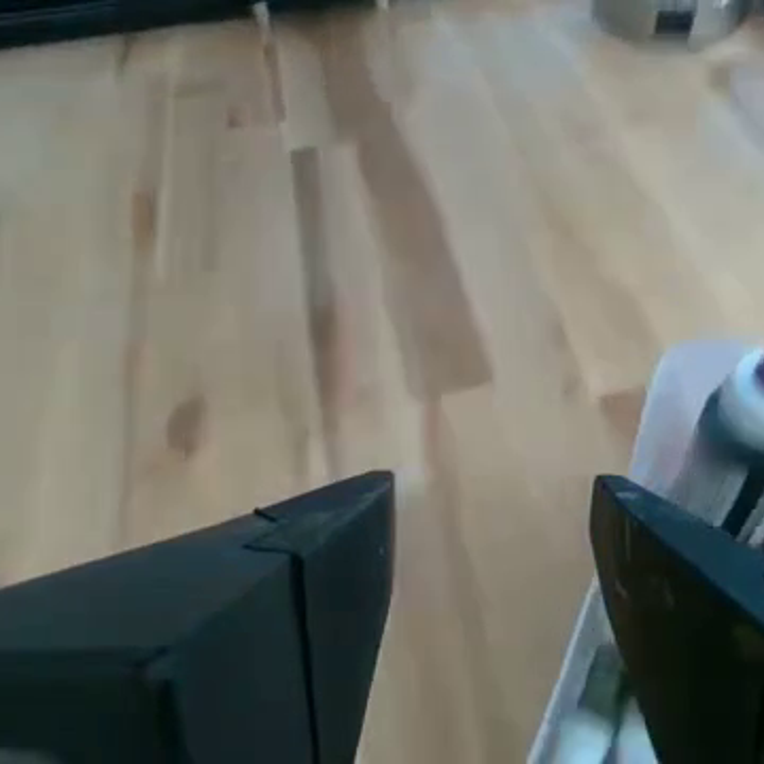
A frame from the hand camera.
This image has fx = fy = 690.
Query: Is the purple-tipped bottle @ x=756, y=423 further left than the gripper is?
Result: no
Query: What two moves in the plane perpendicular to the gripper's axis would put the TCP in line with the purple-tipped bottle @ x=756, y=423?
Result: 0.086 meters right, then 0.029 meters down
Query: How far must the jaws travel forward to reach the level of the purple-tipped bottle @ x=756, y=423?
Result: 0.096 meters
